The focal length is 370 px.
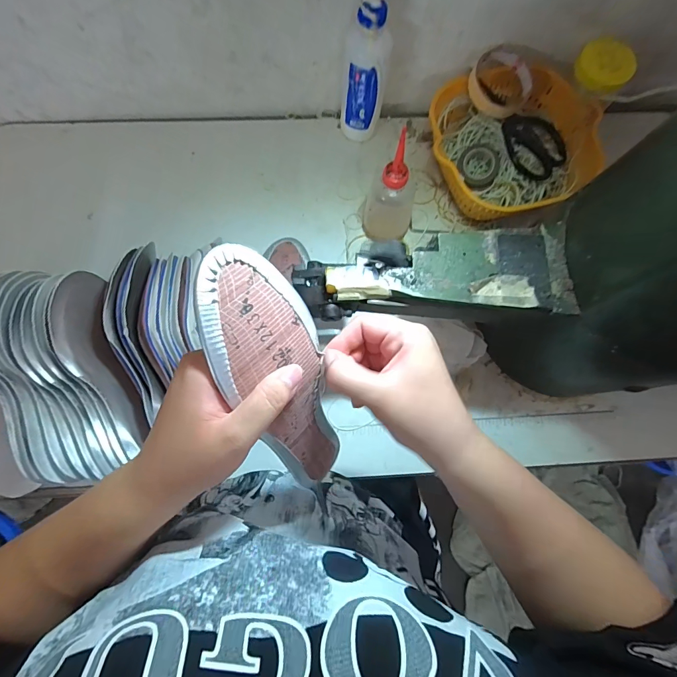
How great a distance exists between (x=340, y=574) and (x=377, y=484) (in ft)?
0.915

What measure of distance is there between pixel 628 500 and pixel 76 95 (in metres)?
1.708

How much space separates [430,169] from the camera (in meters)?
0.556

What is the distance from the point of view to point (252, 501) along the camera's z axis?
387 mm

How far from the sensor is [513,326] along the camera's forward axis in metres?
0.468

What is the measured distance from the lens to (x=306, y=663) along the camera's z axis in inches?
7.57

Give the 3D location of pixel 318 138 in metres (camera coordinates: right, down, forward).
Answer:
(-0.030, -0.301, 0.564)

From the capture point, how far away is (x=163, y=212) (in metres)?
0.517

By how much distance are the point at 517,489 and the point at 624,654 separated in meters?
0.112

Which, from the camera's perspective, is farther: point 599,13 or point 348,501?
point 599,13

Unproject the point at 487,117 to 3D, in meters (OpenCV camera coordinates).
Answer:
(0.198, -0.294, 0.498)

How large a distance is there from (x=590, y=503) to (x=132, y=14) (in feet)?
5.000

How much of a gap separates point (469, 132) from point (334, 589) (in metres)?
0.541

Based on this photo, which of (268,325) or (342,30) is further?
(342,30)

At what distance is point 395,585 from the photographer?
0.233 meters

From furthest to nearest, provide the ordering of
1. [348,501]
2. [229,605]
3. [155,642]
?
[348,501] → [229,605] → [155,642]

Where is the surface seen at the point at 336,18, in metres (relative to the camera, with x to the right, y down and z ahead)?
(-0.003, -0.367, 0.430)

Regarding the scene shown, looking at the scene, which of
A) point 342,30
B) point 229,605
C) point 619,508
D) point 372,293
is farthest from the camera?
point 619,508

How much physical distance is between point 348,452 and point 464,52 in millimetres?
539

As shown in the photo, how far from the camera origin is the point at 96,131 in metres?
0.550

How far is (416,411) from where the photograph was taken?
0.246 metres

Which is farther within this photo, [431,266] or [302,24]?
[302,24]

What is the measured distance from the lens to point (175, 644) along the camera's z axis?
191 mm
